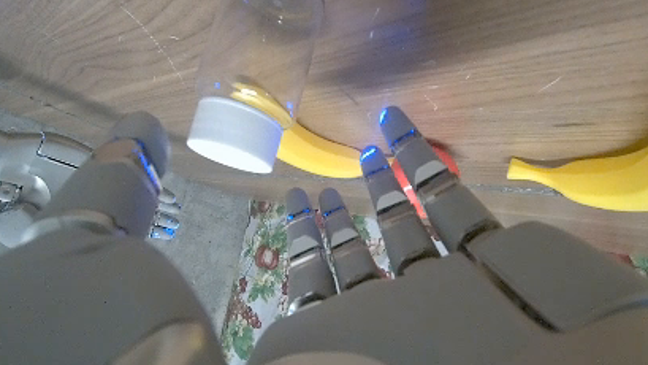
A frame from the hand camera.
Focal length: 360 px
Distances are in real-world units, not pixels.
- Based on this photo, what's the distance between pixel (163, 26) and pixel (588, 27)?
- ~234 millimeters
- Tell me the distance between the camera and pixel (95, 127).
- ~624 millimeters
- How far away does pixel (163, 26) sit from the point where this was shot?
- ~238 millimeters
- What is the depth value of pixel (278, 97)?
- ~151 millimeters
- What's the straight distance from pixel (278, 97) over to pixel (95, 127)?
- ~593 millimeters
